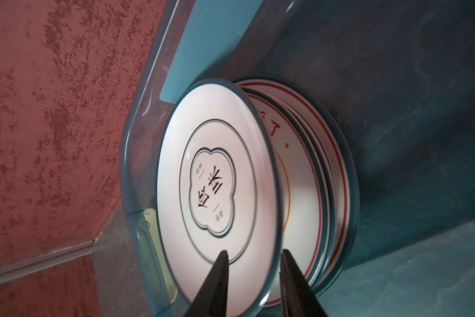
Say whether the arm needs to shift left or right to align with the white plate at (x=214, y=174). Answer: left
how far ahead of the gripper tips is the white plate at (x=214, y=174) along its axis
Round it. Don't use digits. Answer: six centimetres
